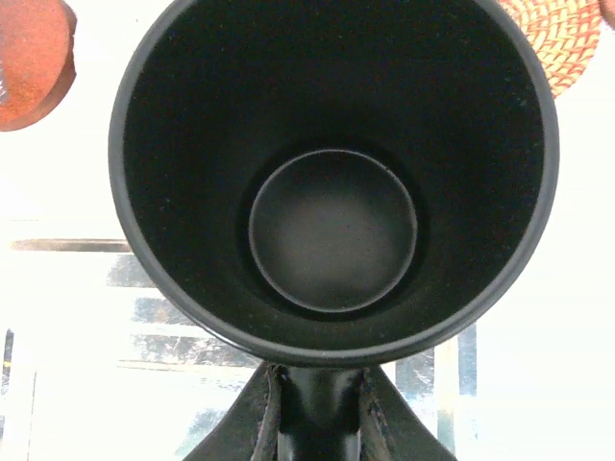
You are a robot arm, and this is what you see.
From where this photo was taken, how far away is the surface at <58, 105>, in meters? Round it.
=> 0.25 m
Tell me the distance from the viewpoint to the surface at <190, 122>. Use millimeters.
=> 90 mm
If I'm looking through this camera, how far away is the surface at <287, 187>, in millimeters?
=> 131 mm
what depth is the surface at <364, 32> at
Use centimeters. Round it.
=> 9 cm
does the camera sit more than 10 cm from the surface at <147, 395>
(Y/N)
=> Y
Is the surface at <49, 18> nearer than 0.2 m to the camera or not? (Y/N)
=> N
